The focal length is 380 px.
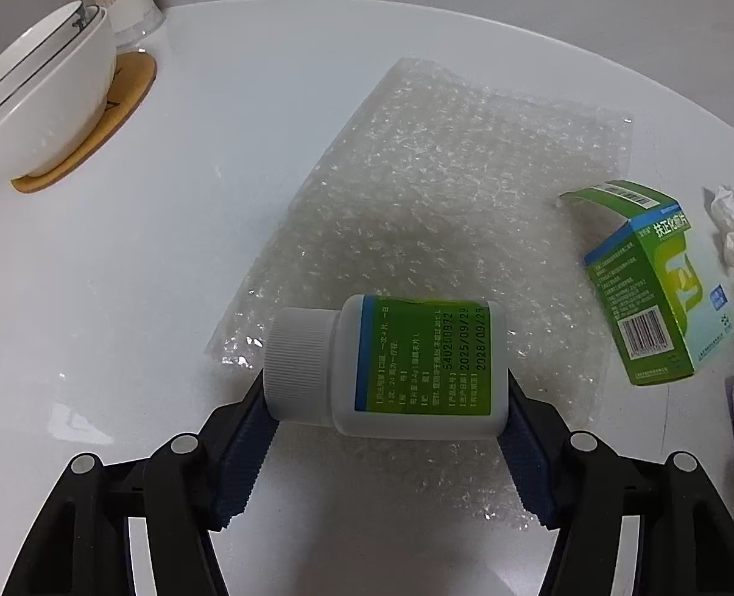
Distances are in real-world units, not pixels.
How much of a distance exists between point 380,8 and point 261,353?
1.067ft

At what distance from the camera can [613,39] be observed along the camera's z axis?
23.0cm

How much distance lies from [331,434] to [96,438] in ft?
0.430

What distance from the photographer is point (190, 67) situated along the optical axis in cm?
25.9

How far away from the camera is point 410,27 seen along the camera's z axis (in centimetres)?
26.4

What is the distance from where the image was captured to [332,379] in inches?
3.78

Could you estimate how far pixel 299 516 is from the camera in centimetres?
14.1

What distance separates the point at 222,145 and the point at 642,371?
27.5 cm

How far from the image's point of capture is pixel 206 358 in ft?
0.549

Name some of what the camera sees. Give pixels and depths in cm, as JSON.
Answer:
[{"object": "white pill bottle", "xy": [416, 362], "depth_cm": 9.5}]

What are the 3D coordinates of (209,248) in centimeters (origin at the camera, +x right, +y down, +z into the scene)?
(-8.5, -2.6, 18.9)

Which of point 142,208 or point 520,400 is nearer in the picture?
point 520,400

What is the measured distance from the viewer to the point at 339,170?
7.99 inches

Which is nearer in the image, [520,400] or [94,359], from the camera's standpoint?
[520,400]

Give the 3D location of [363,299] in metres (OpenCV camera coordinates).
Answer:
(-0.001, 0.000, 0.103)

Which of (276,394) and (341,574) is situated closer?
(276,394)

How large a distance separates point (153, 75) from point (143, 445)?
304 mm

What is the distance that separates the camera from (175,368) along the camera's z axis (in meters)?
0.166
